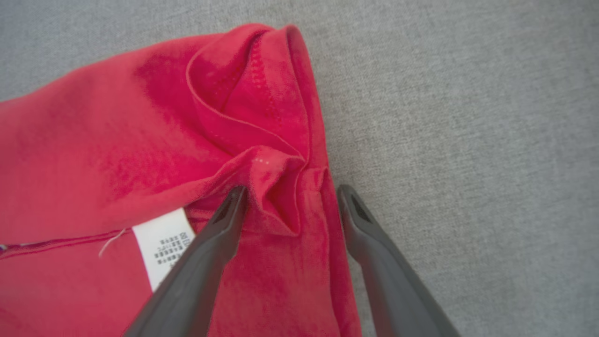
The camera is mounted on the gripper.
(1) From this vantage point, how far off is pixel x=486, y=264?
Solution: 9.0 cm
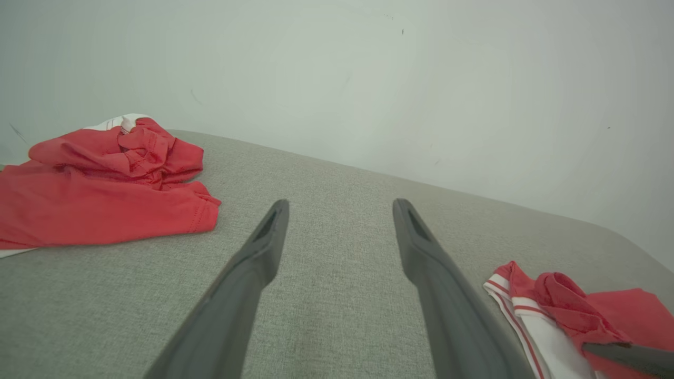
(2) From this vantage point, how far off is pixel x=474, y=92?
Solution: 56.1 cm
